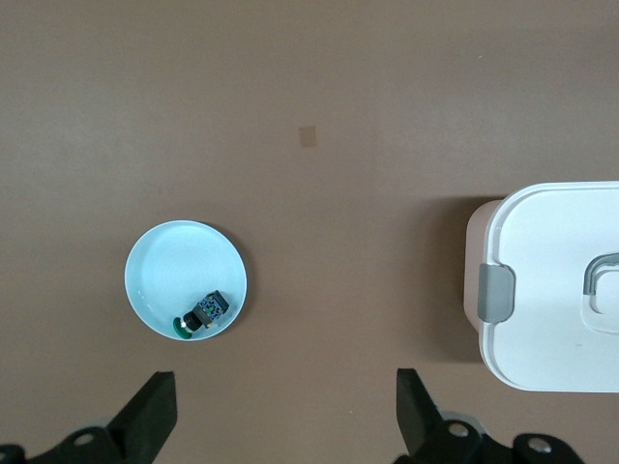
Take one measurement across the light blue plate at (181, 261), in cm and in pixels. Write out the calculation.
Actual span ≈ 18.5 cm
Opposite edges: (125, 280), (246, 280)
Apparent span = 246 − 125 = 121 px
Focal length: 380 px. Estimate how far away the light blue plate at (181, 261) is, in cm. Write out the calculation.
Distance = focal length × actual span / apparent span = 380 × 18.5 / 121 = 58.1 cm
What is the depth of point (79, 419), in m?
0.61
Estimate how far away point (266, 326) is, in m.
0.58
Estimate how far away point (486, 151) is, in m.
0.53
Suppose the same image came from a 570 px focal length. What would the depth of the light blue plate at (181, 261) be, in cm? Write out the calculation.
Distance = focal length × actual span / apparent span = 570 × 18.5 / 121 = 87.1 cm
